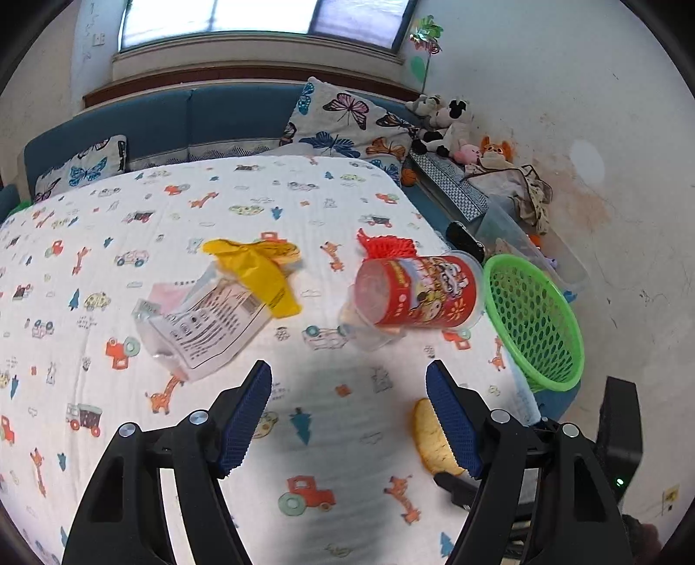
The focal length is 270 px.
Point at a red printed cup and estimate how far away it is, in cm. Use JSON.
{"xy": [421, 291], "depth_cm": 21.5}
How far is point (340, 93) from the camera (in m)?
0.907
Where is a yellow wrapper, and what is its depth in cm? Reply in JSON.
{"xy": [261, 270], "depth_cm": 21.7}
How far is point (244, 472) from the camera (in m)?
0.165
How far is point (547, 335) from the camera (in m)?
0.437
